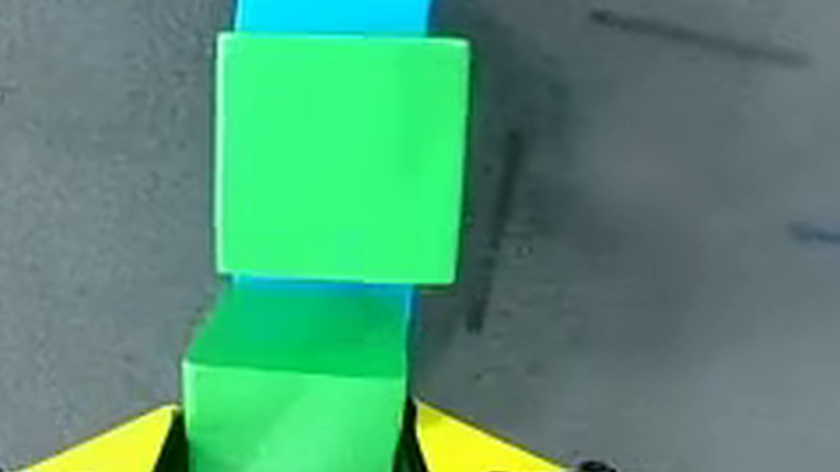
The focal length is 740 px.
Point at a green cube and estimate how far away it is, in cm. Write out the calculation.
Position in the image: (337, 127)
Edges: (219, 156), (464, 162)
Span in pixels = √((464 - 219)² + (162 - 156)²) = 245 px
Physical span ≈ 2.8 cm
Distance = focal length · physical span / span in pixels = 740 · 2.8 / 245 = 8.5 cm
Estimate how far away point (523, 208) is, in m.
0.14
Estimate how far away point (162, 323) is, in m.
0.16
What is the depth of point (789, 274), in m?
0.14
